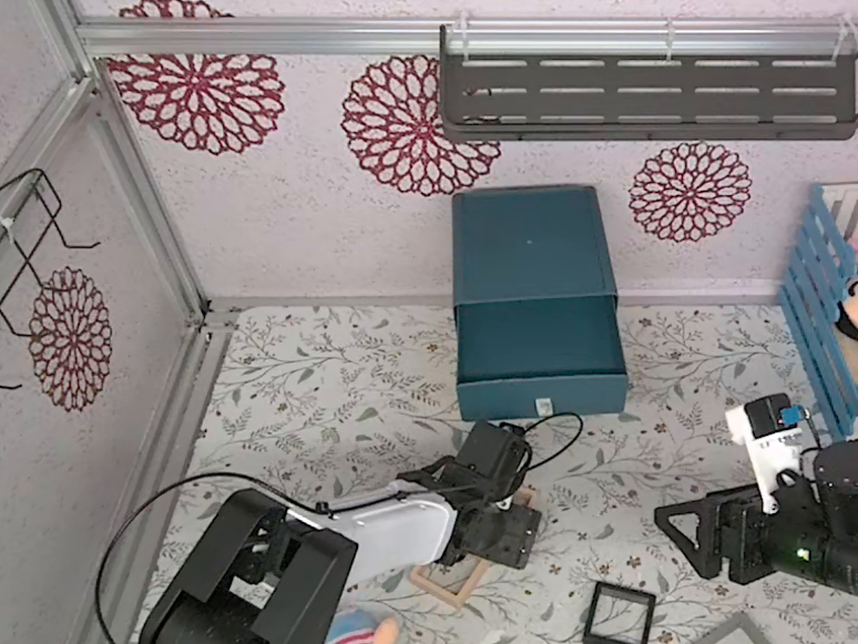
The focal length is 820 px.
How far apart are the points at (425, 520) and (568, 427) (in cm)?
43.8
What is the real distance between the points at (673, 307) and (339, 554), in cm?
82.6
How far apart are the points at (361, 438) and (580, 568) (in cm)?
34.0
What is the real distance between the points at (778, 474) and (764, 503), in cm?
2.6
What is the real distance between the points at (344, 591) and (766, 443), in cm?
35.0
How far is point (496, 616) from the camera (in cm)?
93.1
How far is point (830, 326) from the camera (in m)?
1.083
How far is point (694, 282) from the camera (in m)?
1.275
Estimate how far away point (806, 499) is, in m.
0.702
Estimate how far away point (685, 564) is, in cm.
96.8
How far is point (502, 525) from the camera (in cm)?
88.1
